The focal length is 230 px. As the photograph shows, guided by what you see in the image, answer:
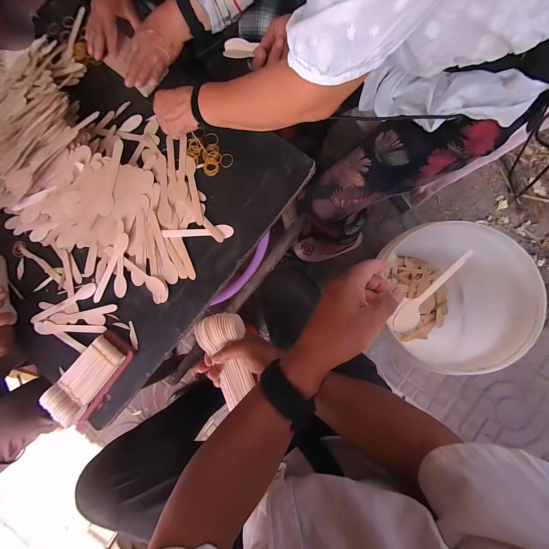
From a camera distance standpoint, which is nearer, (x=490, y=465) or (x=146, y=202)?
(x=490, y=465)

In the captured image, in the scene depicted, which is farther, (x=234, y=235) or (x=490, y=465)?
(x=234, y=235)

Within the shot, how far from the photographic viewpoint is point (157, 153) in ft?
1.693

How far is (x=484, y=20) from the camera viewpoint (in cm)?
29.9

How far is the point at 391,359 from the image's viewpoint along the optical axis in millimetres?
820

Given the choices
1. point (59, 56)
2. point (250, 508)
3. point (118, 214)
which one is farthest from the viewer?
point (59, 56)

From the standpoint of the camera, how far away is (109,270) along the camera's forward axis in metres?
0.498

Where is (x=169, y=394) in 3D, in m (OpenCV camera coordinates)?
(-0.423, 0.486, 0.948)

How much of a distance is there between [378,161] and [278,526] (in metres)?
0.532

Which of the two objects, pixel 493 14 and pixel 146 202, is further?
pixel 146 202

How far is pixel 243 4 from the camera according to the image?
481 mm

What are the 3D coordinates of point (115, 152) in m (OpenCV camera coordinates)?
(-0.332, -0.255, 0.491)

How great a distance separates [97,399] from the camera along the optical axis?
0.478 meters

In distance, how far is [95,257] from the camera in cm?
50.6

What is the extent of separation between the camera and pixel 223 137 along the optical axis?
500 mm

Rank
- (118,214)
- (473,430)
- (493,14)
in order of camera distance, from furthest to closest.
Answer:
(473,430) > (118,214) > (493,14)

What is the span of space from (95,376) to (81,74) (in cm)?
69.6

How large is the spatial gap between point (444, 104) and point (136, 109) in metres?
0.645

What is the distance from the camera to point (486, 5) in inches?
11.20

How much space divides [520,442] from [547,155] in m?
0.988

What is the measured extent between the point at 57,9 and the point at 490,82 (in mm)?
1112

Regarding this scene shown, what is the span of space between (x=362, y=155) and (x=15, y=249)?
0.785 metres

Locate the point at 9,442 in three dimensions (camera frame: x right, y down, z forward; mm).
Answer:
(-638, 403, 565)
